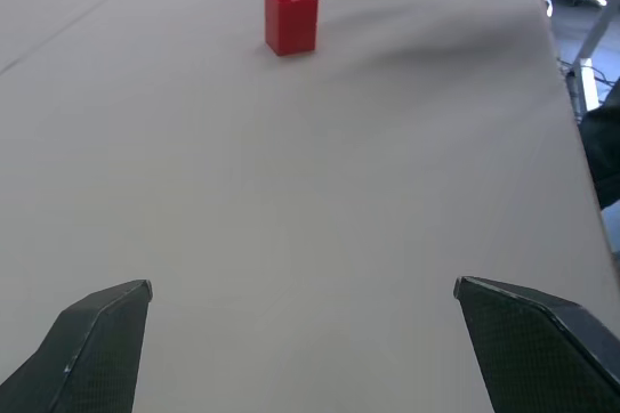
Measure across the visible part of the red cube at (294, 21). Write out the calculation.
Physical size ≈ 3.8 cm
Opposite edges: (265, 21), (316, 21)
Apparent size = 316 - 265 = 51 px
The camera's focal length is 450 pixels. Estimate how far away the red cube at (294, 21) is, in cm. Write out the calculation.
Distance from the camera = focal length · physical size / apparent size = 450 · 3.8 / 51 = 33.5 cm
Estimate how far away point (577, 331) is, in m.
0.07
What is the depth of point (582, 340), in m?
0.07
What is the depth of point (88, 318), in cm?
7.1
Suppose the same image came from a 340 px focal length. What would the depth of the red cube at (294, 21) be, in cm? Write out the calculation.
Distance from the camera = focal length · physical size / apparent size = 340 · 3.8 / 51 = 25.3 cm
